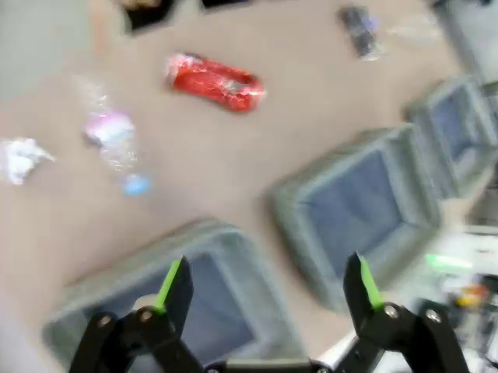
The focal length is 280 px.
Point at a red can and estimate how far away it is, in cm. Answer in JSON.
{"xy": [194, 74], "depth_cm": 33.3}
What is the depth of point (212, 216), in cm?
38.1
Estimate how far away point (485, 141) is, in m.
0.565
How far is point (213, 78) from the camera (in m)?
0.347
